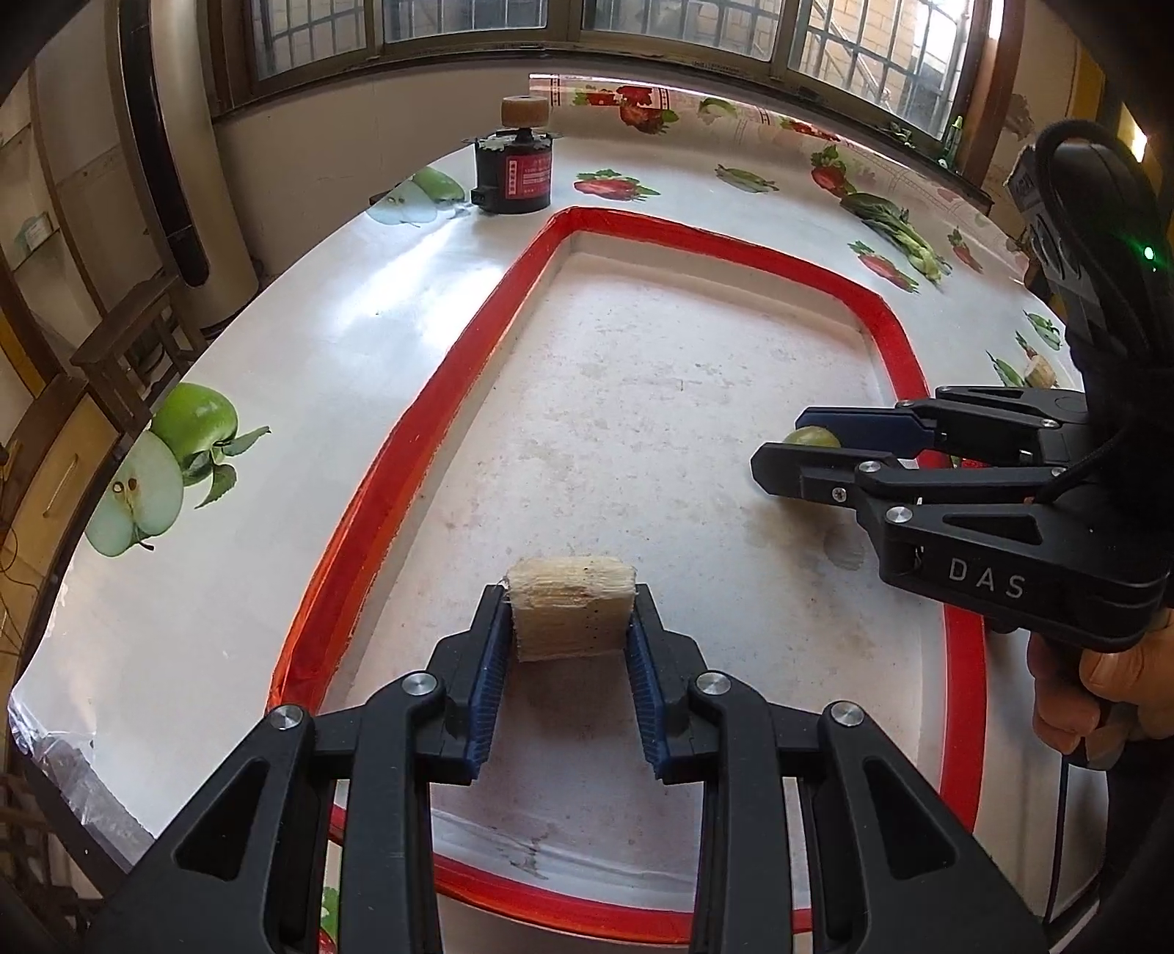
**Question:** From where this photo was taken, how far away is the pale beige banana chunk in centimetres?
**Answer:** ~10.1 cm

**Question:** Width across the pale beige banana chunk, please. Report lengths in centimetres.
**Answer:** ~2.9 cm

**Question:** Length of the straight line joining the red-rimmed tray at (441, 397) and the pale beige banana chunk at (571, 604) in centimetres?
**Answer:** ~8.5 cm

**Question:** distance camera the red-rimmed tray
Report lengths in centimetres.
**Answer:** ~14.8 cm

